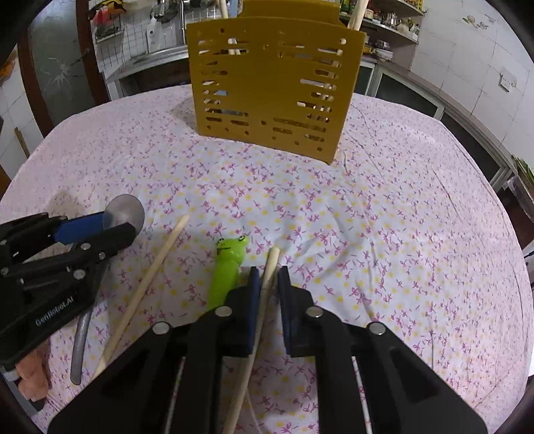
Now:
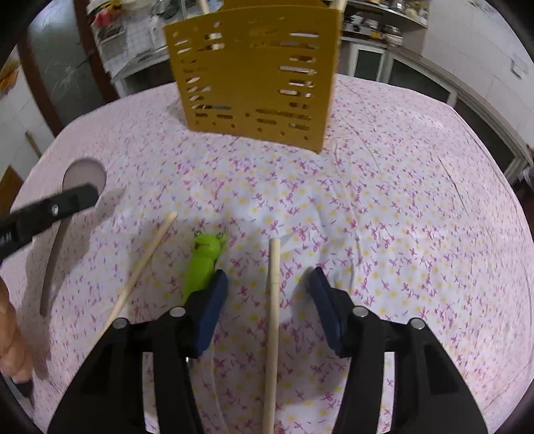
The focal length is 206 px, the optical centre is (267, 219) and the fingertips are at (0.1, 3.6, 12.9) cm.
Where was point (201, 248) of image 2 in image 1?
[223, 252]
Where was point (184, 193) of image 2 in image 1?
[199, 198]
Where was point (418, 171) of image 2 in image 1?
[416, 183]
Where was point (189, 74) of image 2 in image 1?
[206, 76]
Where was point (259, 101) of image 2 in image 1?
[277, 110]
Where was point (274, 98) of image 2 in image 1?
[293, 109]
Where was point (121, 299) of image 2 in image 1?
[131, 308]
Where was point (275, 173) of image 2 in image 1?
[292, 183]
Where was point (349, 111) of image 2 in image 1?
[352, 125]
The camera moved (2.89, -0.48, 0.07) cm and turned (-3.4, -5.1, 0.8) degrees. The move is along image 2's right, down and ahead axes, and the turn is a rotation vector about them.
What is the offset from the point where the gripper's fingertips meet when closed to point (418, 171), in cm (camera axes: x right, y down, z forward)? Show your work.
In image 1: (416, 183)
Lens distortion: too large to triangulate
Depth ≈ 16.4 cm
Right of the camera ≈ 15.3 cm
Down from the camera ≈ -4.8 cm
Offset = (right, down, depth) - fingertips = (15.3, -4.8, 16.4) - (0.1, 3.6, 12.9) = (15.2, -8.4, 3.5) cm
Between the fingers? no
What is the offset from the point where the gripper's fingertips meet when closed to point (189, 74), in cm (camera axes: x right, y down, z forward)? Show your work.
In image 1: (206, 76)
Lens distortion: too large to triangulate
Depth ≈ 14.9 cm
Right of the camera ≈ -7.4 cm
Down from the camera ≈ -13.7 cm
Offset = (right, down, depth) - fingertips = (-7.4, -13.7, 14.9) - (0.1, 3.6, 12.9) = (-7.5, -17.3, 2.0) cm
Between the fingers? no
